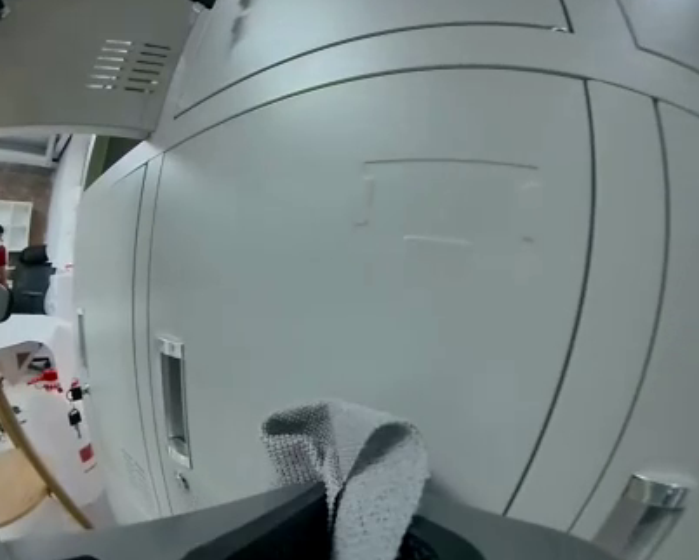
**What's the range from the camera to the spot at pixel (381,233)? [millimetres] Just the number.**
106

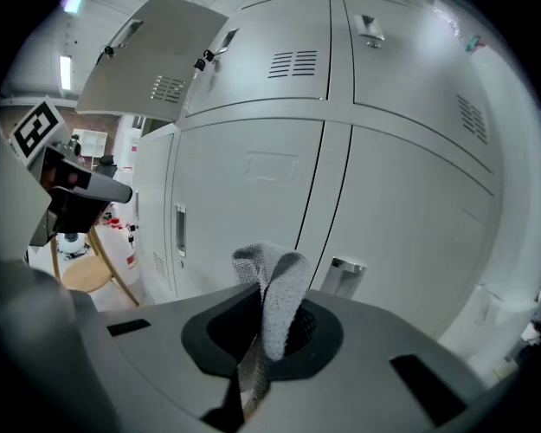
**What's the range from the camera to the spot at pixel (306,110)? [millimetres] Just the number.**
129

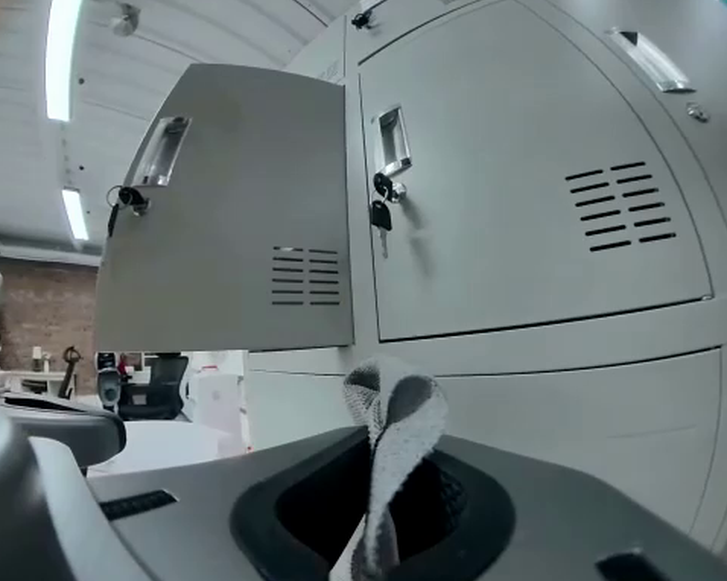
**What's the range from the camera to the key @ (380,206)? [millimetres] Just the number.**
189

